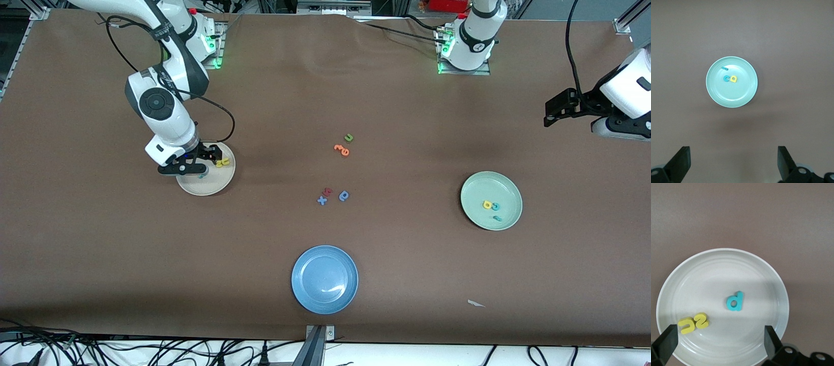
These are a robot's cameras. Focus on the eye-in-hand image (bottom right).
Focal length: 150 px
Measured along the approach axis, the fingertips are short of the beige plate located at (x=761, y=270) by 7.0 centimetres.
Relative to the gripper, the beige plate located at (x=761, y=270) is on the right.
